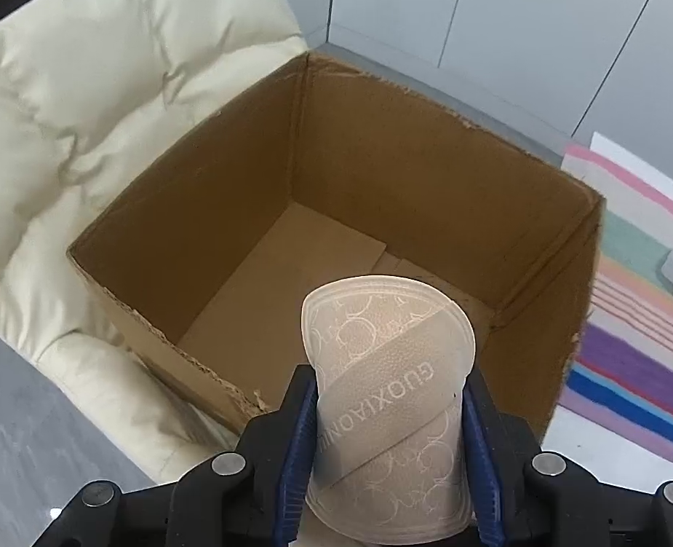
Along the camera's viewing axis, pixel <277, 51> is four hundred ninety-four millimetres out.
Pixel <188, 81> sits four hundred seventy-four millimetres from the camera.
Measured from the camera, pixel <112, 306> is two hundred forty-three millimetres away.
